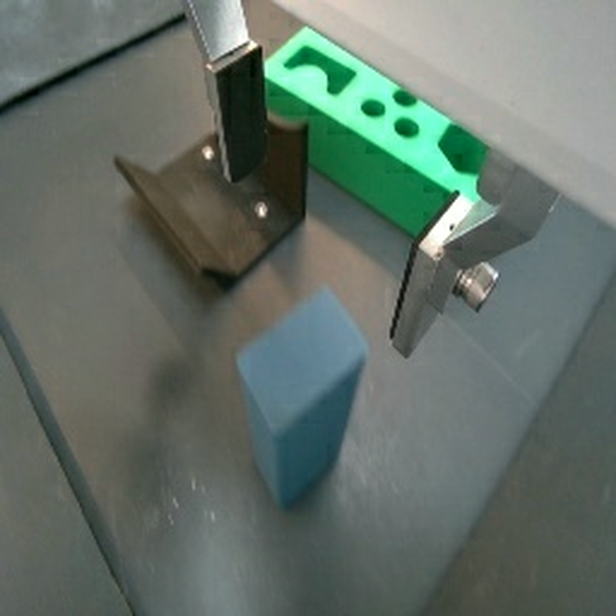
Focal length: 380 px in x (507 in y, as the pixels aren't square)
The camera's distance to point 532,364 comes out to 27.4 centimeters.
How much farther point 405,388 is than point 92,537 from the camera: 5.5 centimeters.
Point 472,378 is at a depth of 26.8 centimeters.
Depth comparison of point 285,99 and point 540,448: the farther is point 285,99.
